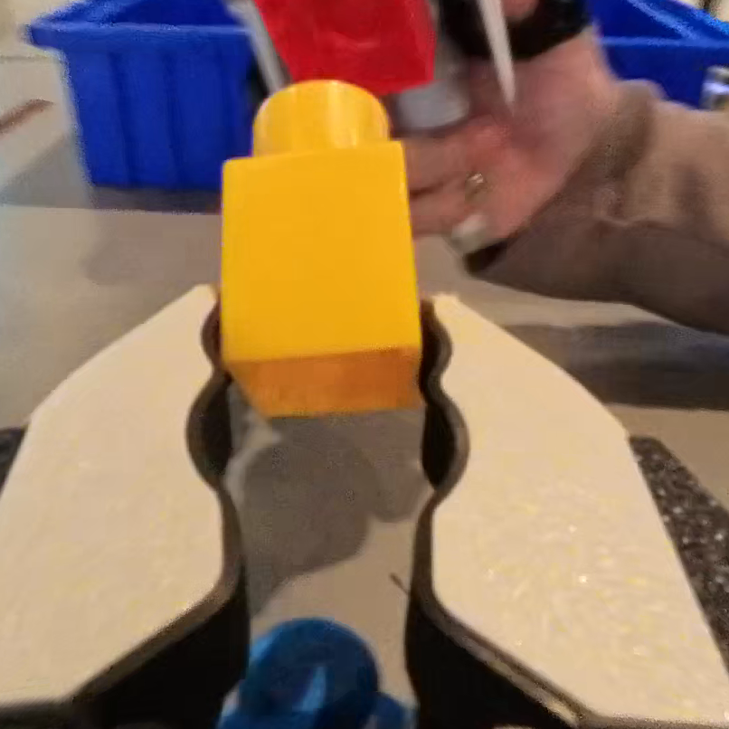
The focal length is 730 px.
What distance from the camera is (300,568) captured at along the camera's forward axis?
22.4 centimetres

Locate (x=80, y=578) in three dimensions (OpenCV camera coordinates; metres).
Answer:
(-0.029, 0.022, 0.072)

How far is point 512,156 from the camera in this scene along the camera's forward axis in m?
0.261

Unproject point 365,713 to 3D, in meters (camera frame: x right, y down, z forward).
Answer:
(0.000, 0.063, 0.133)

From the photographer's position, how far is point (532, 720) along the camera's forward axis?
67mm

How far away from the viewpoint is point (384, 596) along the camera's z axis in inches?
8.56

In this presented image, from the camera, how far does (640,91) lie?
0.275 metres

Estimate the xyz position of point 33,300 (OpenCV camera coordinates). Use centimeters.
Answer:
(-16.5, -3.2, 34.9)

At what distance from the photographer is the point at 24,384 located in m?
0.293

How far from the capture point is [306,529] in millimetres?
237

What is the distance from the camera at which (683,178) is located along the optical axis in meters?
0.277

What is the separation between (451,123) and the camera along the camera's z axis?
0.247 m
